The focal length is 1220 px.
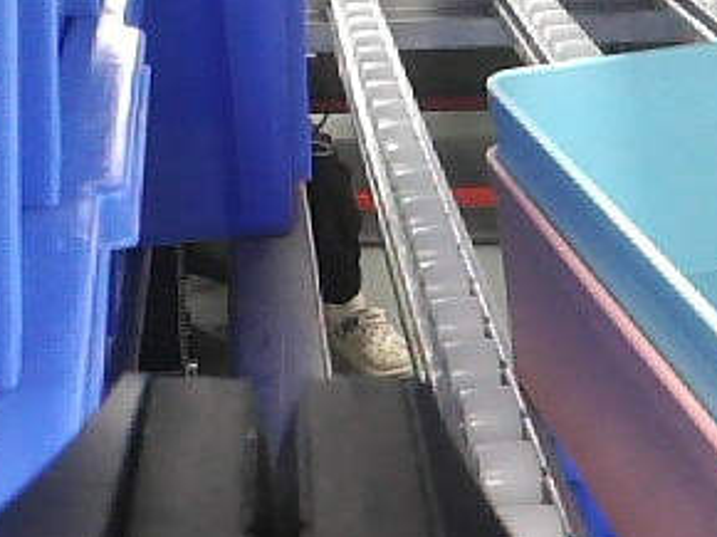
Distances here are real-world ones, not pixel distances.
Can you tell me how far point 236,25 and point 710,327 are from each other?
0.276 m

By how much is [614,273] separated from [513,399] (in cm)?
15.0

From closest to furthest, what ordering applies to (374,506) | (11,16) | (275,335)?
1. (374,506)
2. (11,16)
3. (275,335)

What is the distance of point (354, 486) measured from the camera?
0.316 ft

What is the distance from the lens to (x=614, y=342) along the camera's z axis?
14.75 inches

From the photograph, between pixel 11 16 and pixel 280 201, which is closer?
pixel 11 16

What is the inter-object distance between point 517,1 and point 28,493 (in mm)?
1018

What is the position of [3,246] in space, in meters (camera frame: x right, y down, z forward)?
(-0.065, -0.004, 0.218)

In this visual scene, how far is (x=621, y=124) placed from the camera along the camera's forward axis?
1.615ft

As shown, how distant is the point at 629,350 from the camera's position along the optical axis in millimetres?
362

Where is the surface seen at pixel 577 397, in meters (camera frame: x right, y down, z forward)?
(0.074, 0.044, 0.429)

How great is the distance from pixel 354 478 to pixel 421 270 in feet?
1.726

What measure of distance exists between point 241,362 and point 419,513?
15.81 inches

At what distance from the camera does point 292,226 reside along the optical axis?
587mm

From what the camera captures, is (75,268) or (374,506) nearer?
(374,506)

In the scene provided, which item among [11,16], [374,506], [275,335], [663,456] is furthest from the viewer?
[275,335]

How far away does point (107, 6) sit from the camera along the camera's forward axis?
420mm

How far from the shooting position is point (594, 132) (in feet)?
1.612

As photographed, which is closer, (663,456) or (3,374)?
(3,374)

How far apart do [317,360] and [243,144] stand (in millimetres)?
119

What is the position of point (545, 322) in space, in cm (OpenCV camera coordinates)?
(6.7, 1.9, 45.1)

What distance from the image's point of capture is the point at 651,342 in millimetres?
350

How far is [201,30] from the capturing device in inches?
20.43
